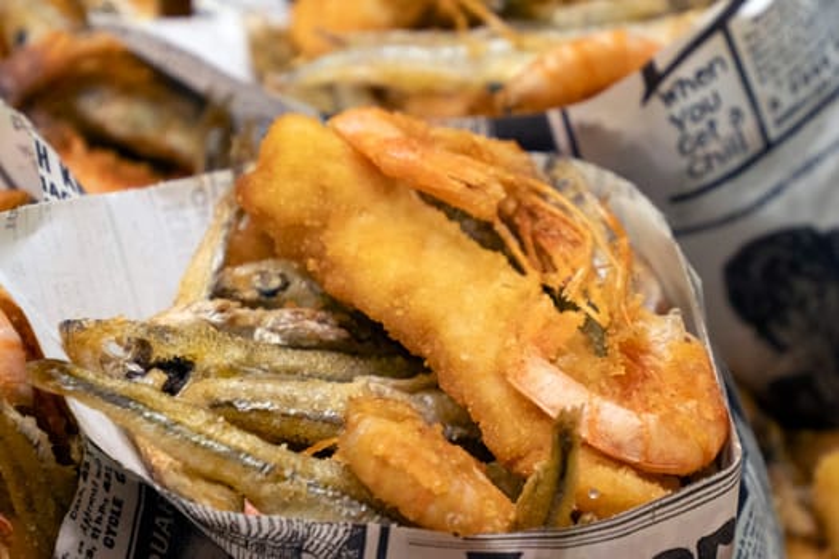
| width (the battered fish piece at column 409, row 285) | 3cm |
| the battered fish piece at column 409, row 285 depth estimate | 34cm |
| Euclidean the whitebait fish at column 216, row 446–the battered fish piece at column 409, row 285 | 6cm |
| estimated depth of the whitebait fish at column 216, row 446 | 30cm |
